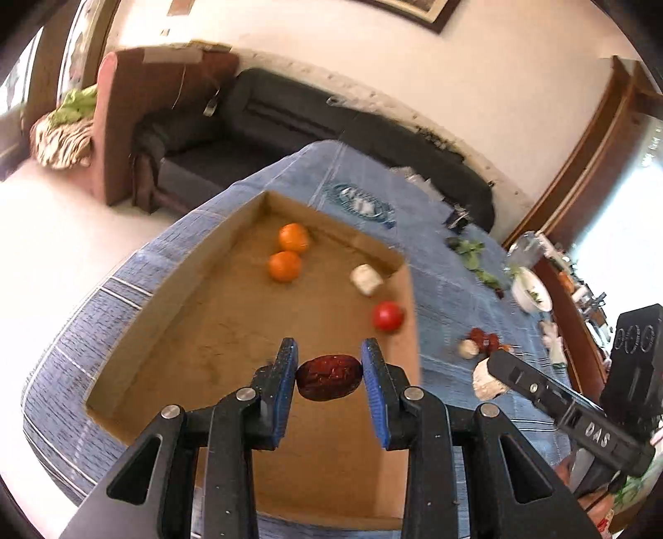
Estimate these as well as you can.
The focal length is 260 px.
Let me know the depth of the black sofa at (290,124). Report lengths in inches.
49.5

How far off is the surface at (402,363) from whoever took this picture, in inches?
8.6

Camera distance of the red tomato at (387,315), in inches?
10.0

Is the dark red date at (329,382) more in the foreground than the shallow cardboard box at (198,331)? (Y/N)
Y.

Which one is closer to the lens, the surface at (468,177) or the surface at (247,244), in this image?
surface at (247,244)

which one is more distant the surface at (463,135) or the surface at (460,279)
surface at (463,135)

